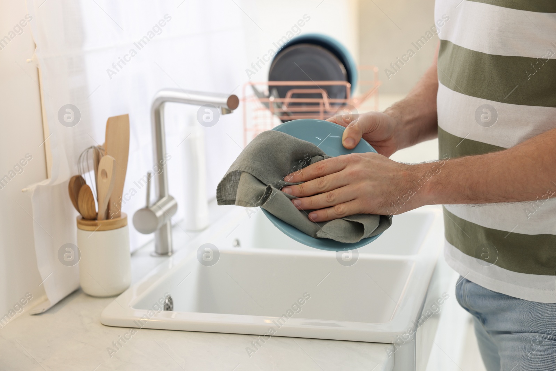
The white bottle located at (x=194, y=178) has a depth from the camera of 1727 millimeters.
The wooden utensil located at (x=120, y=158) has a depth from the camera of 1417 millimeters.
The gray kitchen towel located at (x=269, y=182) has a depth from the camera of 1199 millimeters.
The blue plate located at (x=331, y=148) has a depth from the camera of 1343 millimeters.
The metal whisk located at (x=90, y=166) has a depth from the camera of 1446 millimeters.
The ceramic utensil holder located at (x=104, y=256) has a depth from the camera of 1384 millimeters.
